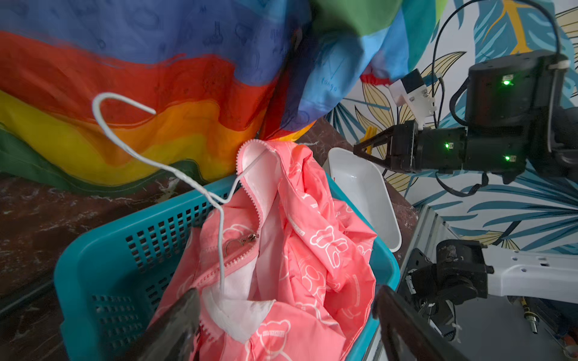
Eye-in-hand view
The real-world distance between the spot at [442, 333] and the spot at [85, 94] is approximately 656mm.
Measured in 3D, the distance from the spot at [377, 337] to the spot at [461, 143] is 328mm.
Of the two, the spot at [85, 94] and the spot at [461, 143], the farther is the spot at [461, 143].
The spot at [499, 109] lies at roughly 222mm from the camera.
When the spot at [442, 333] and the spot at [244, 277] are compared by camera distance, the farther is the spot at [442, 333].
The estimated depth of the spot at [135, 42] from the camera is 158mm.
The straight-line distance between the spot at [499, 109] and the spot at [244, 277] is 319mm.
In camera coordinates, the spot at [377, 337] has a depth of 358mm.
